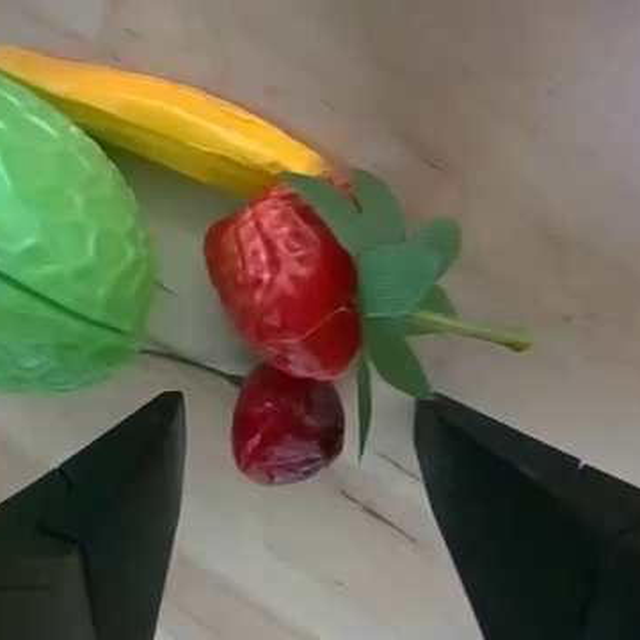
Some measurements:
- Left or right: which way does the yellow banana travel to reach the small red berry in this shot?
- right
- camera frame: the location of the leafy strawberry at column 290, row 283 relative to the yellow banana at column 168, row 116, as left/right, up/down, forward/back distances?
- right: 0.020 m, down: 0.029 m and back: 0.016 m
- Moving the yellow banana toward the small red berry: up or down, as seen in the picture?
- down
